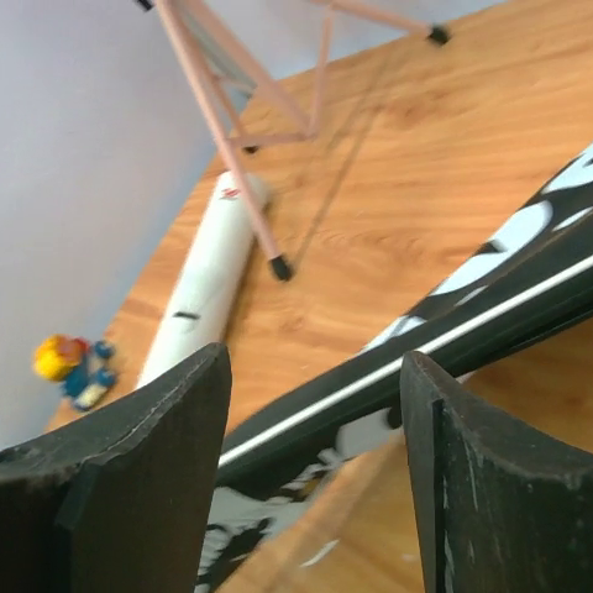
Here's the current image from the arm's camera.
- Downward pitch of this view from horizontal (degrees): 35
